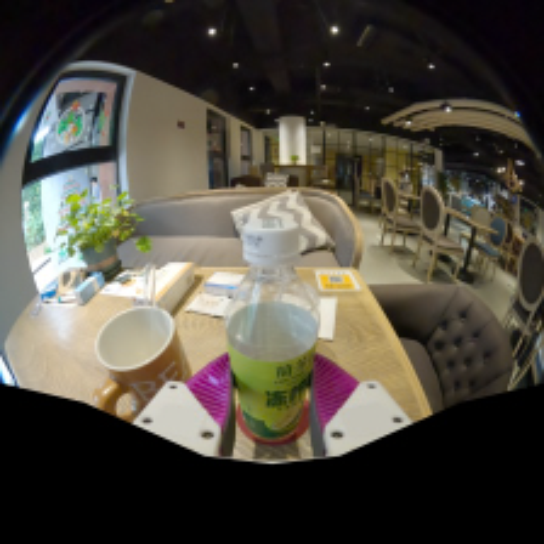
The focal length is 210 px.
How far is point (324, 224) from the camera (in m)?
1.250
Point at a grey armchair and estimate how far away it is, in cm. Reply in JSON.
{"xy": [438, 319], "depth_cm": 54.9}
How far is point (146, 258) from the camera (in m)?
1.146
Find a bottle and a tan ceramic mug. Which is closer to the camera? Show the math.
Bottle: pixel (273, 319), depth ≈ 9.3 cm
Tan ceramic mug: pixel (139, 348), depth ≈ 18.8 cm
Depths: 9.3 < 18.8
Answer: bottle
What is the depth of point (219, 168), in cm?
382.2
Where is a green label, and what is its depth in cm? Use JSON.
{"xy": [270, 394], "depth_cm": 10.6}
